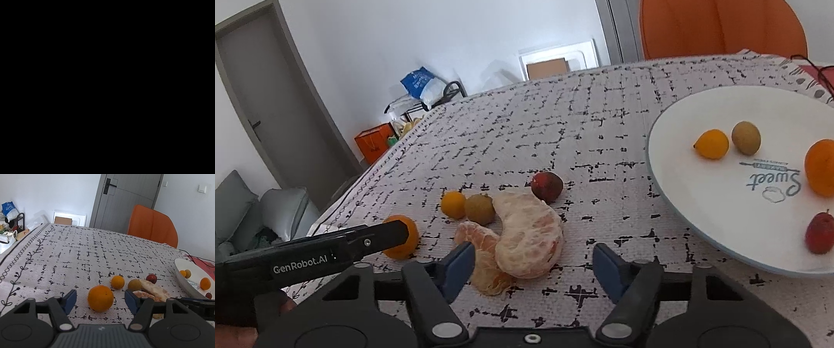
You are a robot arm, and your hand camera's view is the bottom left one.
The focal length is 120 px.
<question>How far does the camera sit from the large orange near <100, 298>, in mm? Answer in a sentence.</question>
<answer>Looking through the camera, the large orange near <100, 298> is about 153 mm away.</answer>
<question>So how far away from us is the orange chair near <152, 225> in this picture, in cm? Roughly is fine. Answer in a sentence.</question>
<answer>The camera is separated from the orange chair near <152, 225> by 83 cm.</answer>
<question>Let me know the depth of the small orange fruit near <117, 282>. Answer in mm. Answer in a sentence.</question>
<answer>The z-distance from the camera to the small orange fruit near <117, 282> is 213 mm.</answer>
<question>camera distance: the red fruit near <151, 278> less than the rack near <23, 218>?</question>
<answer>yes</answer>
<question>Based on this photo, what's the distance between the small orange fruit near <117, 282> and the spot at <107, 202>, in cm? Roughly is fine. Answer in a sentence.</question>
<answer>The straight-line distance between the small orange fruit near <117, 282> and the spot at <107, 202> is 156 cm.</answer>
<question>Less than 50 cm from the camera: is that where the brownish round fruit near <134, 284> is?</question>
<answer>yes</answer>
